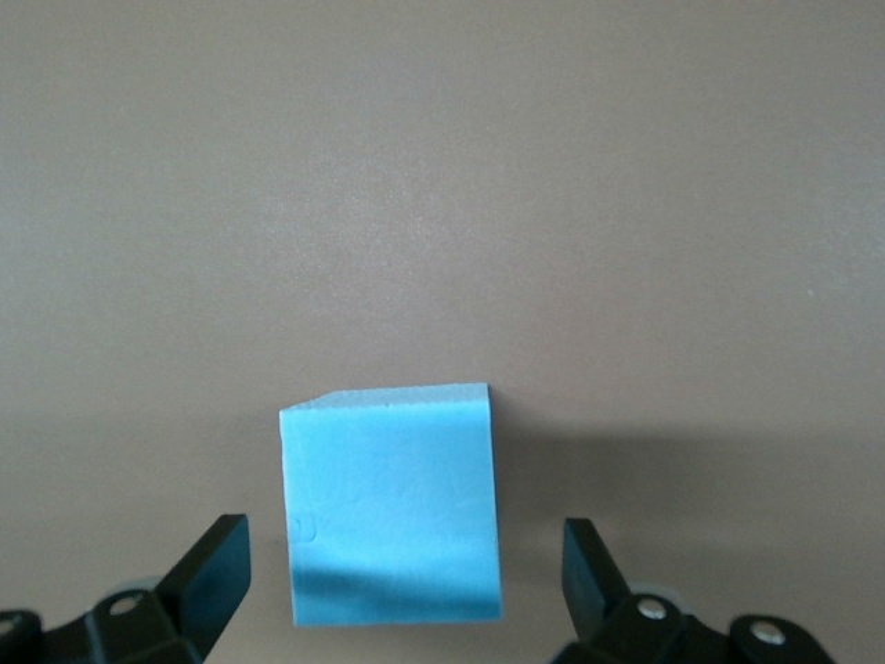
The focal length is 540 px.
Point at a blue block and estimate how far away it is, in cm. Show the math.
Pixel: (389, 477)
Opposite edges: (287, 513), (494, 500)
Apparent size = √((494 − 287)² + (513 − 500)²) = 207 px
Actual size ≈ 5.8 cm
Depth = focal length × actual size / apparent size = 540 × 5.8 / 207 = 15.1 cm
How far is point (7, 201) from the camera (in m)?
0.22
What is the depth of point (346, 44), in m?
0.21
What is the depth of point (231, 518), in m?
0.14
